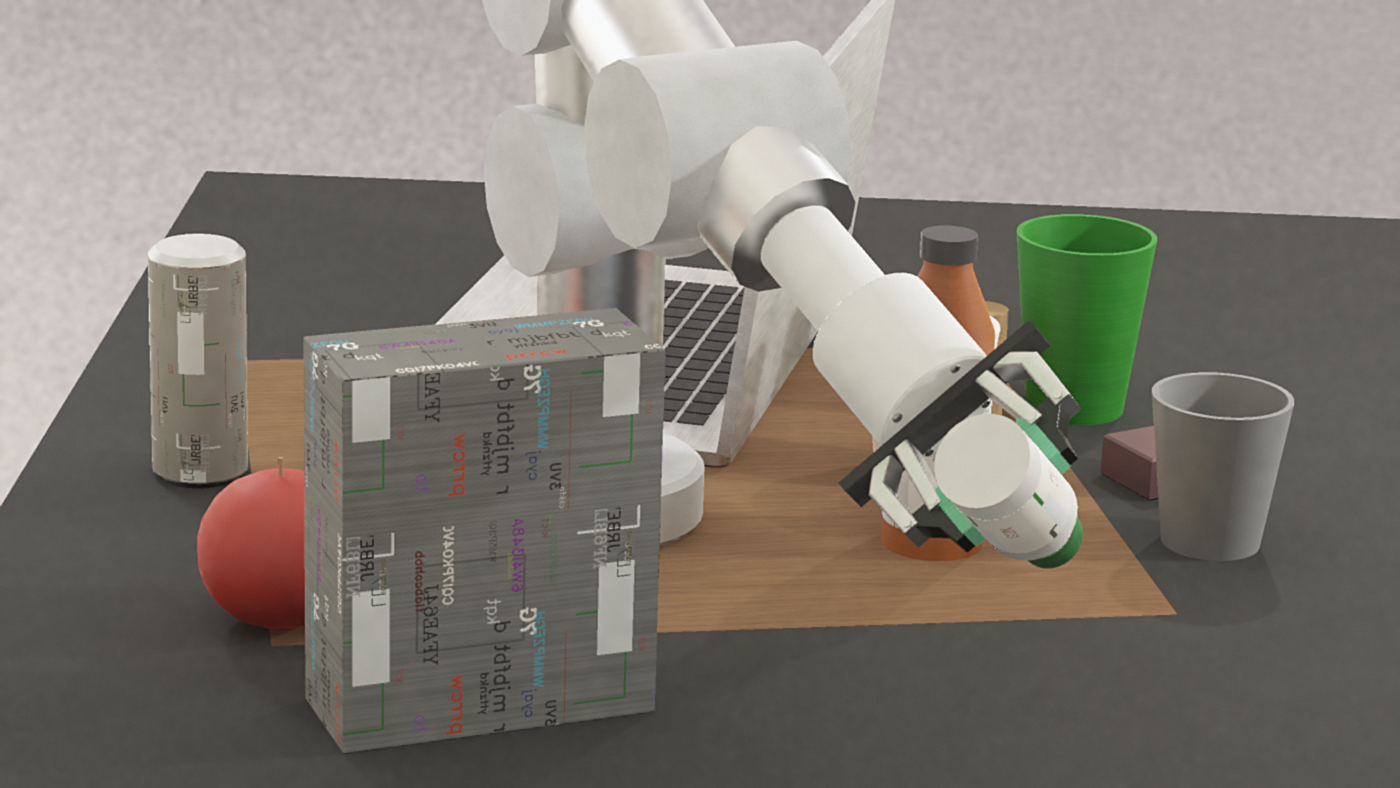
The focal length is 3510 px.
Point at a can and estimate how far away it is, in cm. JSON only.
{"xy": [198, 360], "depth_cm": 192.4}
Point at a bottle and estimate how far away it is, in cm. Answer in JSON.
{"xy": [1009, 491], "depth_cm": 150.1}
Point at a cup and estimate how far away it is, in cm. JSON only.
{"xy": [1085, 305], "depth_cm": 206.3}
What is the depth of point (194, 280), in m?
1.908
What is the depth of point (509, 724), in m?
1.664
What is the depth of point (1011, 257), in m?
2.415
